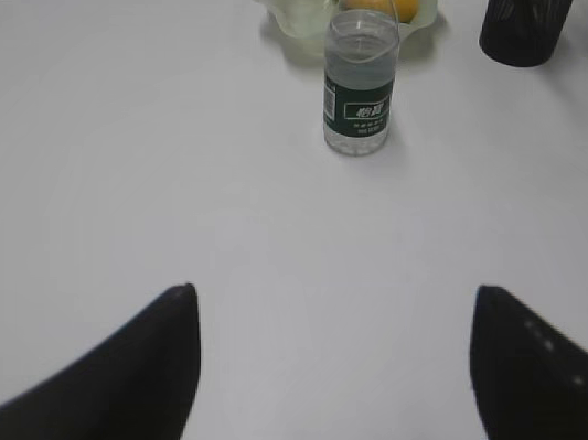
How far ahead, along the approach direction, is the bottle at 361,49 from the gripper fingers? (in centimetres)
Something like 31.3 cm.
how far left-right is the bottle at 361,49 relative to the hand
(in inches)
Maybe 1.0 in right.
